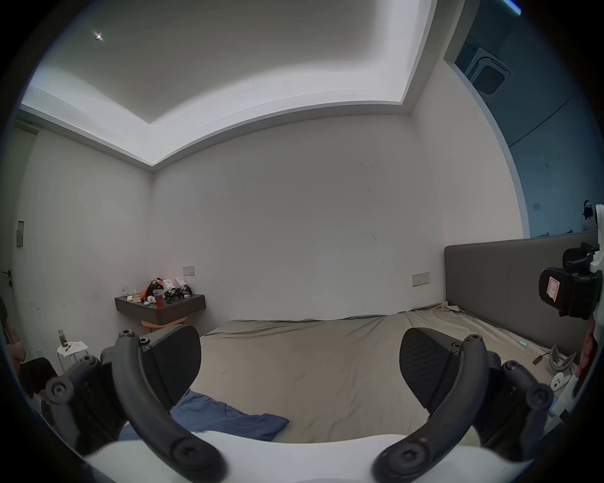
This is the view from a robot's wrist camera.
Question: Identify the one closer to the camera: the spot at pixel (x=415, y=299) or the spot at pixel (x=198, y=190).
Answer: Going with the spot at pixel (x=415, y=299).

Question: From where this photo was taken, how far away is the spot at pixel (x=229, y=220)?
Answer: That's 100.7 cm.

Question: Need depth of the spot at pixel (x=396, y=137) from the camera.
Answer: Looks like 84.3 cm.

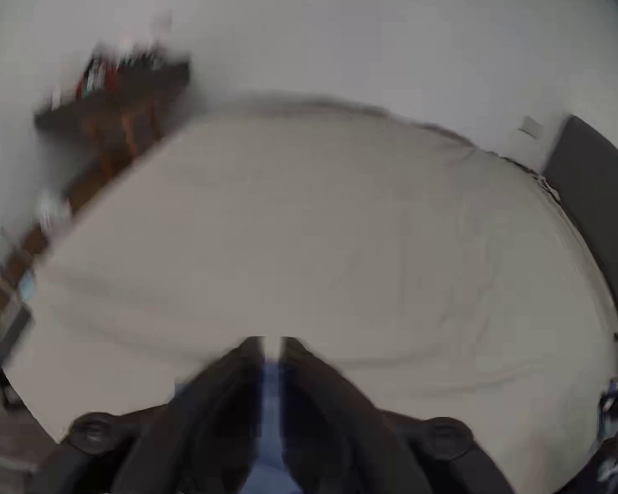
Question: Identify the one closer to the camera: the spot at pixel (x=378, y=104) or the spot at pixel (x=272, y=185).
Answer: Going with the spot at pixel (x=272, y=185).

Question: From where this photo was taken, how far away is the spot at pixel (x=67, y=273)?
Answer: That's 39.3 cm.

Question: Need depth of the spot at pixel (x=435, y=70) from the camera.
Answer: Looks like 86.8 cm.

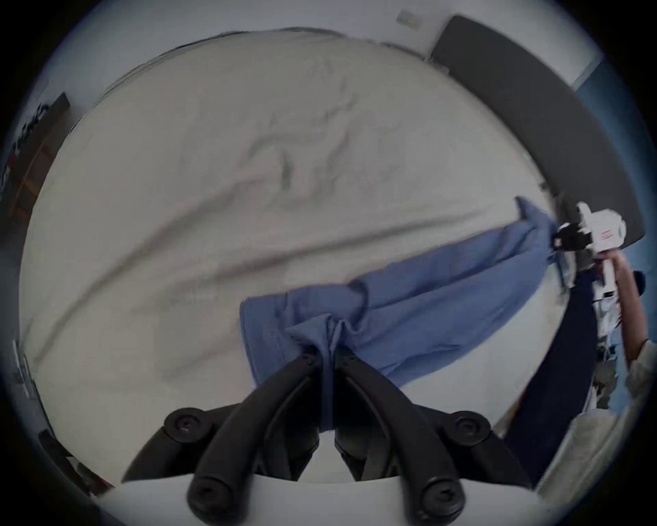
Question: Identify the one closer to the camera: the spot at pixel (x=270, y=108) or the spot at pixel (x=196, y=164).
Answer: Going with the spot at pixel (x=196, y=164).

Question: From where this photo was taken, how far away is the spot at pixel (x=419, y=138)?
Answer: That's 26.4 cm.

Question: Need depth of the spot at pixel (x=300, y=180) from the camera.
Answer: Looks like 19.5 cm.

